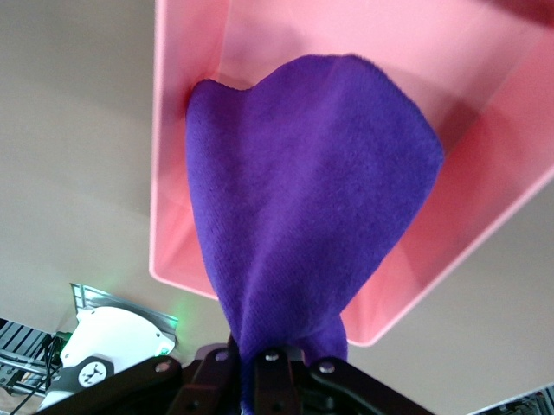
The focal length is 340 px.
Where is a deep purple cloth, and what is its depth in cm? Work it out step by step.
Position in the image: (314, 163)
Edge pixels: (196, 224), (428, 193)
Apparent size = sqrt((428 - 196)^2 + (224 - 193)^2) = 234 px
Real size ≈ 10.7 cm
Distance from the camera = focal length * real size / apparent size = 340 * 10.7 / 234 = 15.5 cm
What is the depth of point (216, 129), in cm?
20.1
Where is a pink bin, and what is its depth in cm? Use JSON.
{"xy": [472, 60], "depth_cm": 24.9}
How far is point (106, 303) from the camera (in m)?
0.609
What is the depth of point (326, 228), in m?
0.140
